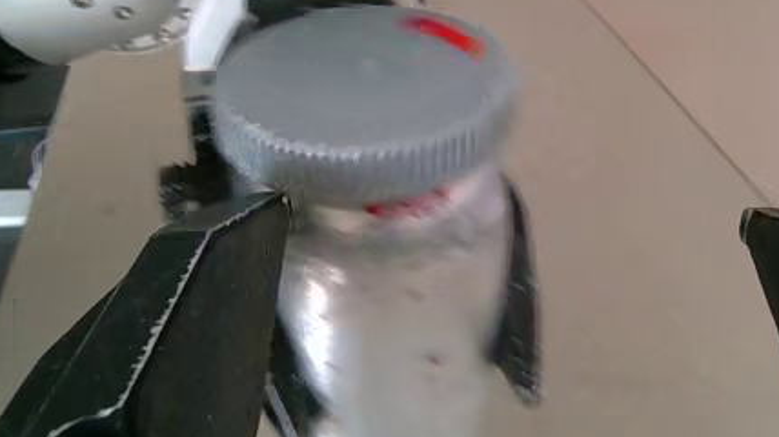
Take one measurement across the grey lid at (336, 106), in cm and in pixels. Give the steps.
Real size ~ 4.7 cm
Endpoints: (213, 106), (514, 106)
Size in the image = 514 - 213 = 301 px
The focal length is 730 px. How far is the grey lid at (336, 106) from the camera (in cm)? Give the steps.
Depth = focal length * real size / size in the image = 730 * 4.7 / 301 = 11.4 cm
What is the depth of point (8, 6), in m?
0.207
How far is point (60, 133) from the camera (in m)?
0.423
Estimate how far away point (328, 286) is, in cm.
11.5
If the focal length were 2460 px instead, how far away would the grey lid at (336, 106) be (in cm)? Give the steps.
Depth = focal length * real size / size in the image = 2460 * 4.7 / 301 = 38.4 cm
